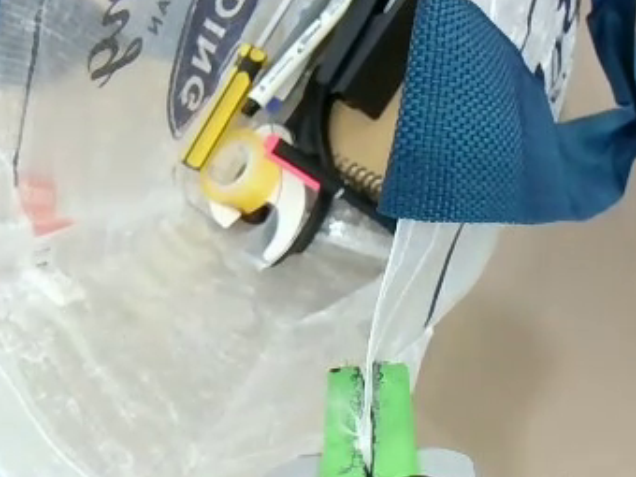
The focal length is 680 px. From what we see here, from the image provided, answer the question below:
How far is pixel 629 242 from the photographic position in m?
0.376

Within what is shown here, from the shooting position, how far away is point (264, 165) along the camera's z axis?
36.5 cm

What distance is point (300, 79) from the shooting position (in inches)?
14.41

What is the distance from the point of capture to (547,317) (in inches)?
15.02

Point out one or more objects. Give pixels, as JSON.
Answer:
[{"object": "dark blue handle", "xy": [472, 107]}]

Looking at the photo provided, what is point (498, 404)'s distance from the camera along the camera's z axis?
0.383 meters

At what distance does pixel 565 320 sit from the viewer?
379 millimetres

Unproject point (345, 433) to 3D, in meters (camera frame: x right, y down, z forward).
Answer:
(0.005, 0.038, 0.130)

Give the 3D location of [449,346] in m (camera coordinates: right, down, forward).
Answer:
(0.077, 0.064, 0.390)

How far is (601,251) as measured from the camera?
1.241 feet

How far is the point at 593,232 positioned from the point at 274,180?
0.624 feet

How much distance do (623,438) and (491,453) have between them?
8.3cm

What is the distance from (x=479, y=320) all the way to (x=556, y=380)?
0.059 metres

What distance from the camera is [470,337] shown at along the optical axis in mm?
388
